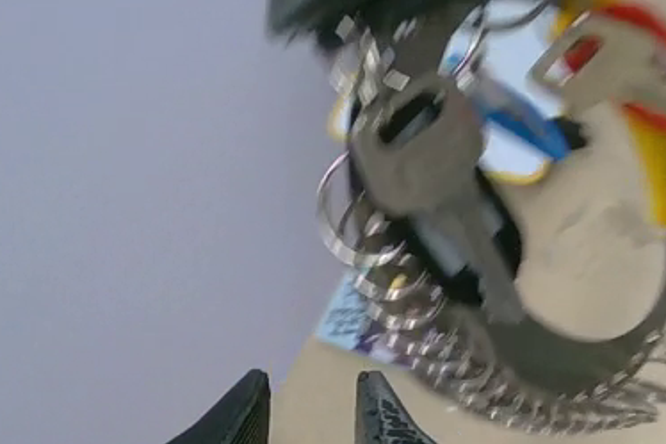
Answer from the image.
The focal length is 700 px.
**How far are the tips of the gripper jaws from the silver key at (421, 175)?
A) 0.175m
B) 0.096m
C) 0.052m**
C)

